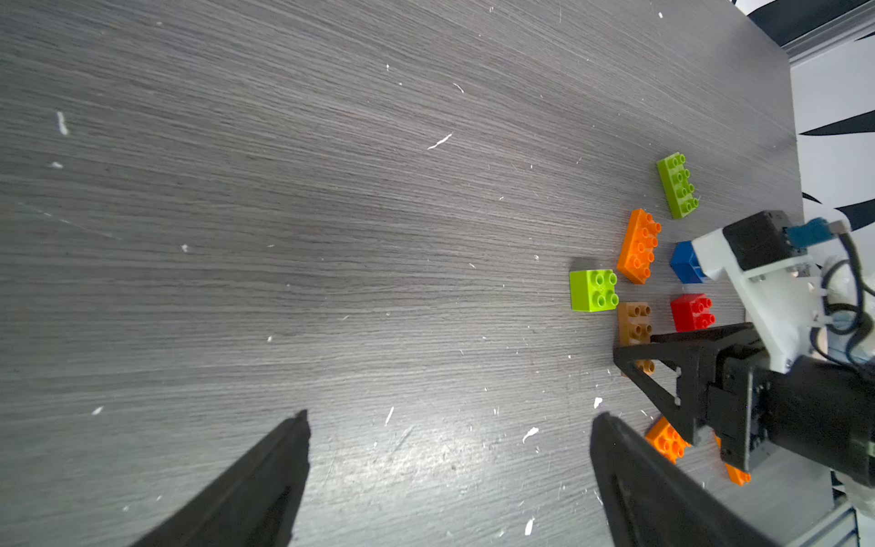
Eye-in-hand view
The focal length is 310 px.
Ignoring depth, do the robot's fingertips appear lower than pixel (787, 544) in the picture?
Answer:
no
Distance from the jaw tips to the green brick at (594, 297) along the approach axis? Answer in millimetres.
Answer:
~146 mm
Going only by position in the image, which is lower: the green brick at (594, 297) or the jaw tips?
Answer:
the jaw tips
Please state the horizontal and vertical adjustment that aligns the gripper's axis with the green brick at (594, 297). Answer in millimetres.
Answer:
121 mm right, 46 mm down
